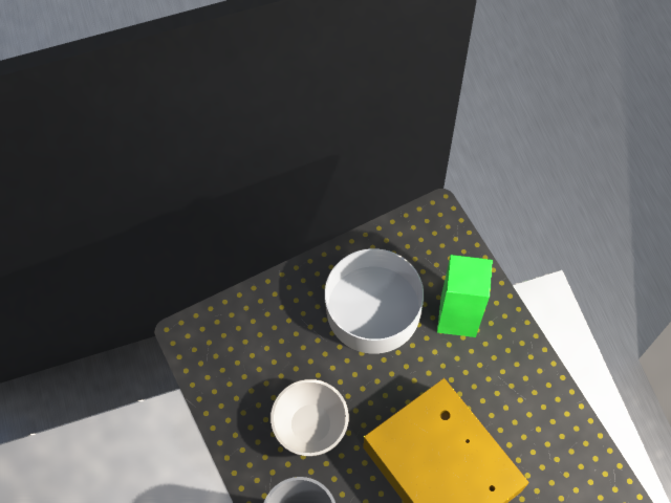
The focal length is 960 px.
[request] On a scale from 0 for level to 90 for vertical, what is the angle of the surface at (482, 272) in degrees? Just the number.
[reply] 0
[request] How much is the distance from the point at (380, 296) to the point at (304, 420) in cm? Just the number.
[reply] 17
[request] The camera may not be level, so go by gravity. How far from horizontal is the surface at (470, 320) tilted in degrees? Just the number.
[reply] 90
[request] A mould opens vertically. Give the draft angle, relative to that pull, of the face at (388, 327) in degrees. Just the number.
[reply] 90
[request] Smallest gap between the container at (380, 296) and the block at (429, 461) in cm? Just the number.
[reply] 7
